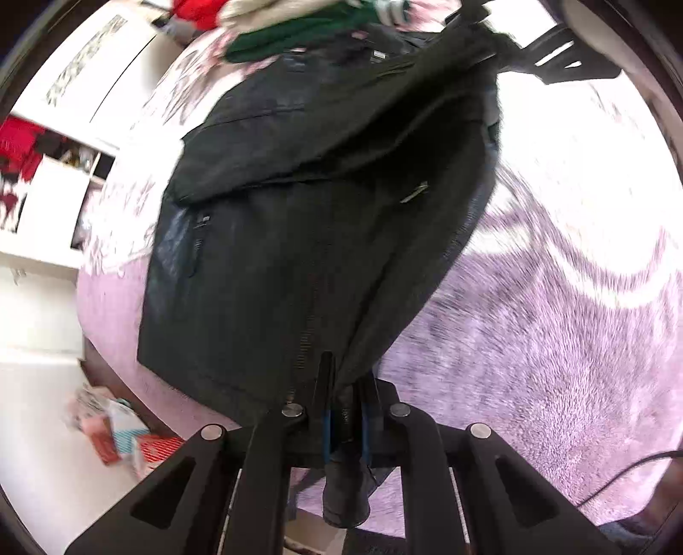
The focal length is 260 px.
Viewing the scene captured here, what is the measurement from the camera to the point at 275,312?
209 millimetres

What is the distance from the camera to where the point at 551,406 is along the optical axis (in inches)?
5.75

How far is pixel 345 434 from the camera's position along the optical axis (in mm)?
87

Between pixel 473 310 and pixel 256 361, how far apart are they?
18.5 centimetres

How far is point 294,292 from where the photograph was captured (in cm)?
20.4

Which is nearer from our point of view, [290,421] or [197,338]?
[290,421]

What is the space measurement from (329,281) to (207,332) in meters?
0.15

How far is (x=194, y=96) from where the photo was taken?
16.77 inches

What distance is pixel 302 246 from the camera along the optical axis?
206mm

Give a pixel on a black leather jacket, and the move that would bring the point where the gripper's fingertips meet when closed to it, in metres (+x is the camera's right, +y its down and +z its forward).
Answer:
(298, 222), offset (-0.037, -0.088, 0.079)

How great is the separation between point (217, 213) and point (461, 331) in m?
0.27

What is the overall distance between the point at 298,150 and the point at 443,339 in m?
0.20

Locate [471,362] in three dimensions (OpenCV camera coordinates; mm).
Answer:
(100, 59, 180)

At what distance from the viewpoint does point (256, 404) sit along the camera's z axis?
0.686 ft

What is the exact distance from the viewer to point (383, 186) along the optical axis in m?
0.18

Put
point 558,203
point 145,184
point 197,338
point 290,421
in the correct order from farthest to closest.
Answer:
point 145,184
point 197,338
point 558,203
point 290,421

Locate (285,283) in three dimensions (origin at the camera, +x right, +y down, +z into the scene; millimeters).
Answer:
(-47, -3, 209)

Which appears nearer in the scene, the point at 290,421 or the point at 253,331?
the point at 290,421
